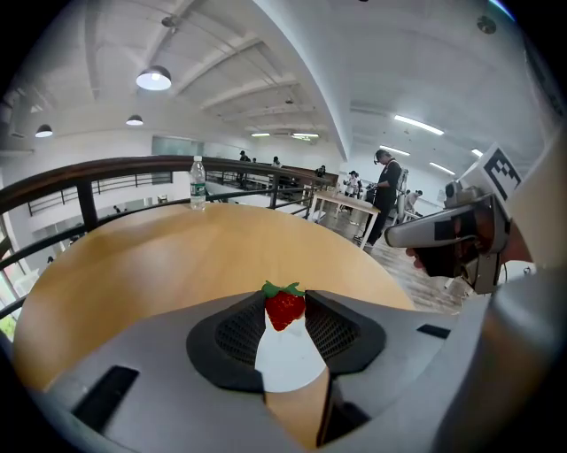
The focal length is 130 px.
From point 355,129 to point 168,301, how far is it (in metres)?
6.50

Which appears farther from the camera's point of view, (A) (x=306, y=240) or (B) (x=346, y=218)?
(B) (x=346, y=218)

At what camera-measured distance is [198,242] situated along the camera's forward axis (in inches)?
12.76

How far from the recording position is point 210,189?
17.115 ft

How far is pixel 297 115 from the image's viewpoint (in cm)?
422.8

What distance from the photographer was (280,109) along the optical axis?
13.040 ft

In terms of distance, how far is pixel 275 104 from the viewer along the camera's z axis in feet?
12.37

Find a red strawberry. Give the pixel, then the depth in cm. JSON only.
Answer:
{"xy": [286, 307], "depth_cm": 9.7}

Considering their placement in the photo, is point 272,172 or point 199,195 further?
point 272,172

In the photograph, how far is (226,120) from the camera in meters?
5.21

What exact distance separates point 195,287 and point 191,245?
0.478 feet

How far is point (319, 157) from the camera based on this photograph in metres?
5.55

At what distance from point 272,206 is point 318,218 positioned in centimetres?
175.6

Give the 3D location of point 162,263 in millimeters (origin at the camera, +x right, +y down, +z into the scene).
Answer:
(-264, 82, 226)

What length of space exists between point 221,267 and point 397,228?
30.8 cm

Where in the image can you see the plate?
(288, 357)

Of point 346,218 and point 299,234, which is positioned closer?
point 299,234

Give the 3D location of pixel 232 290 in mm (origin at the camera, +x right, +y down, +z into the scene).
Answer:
(-92, 117, 218)

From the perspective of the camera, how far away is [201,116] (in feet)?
13.77
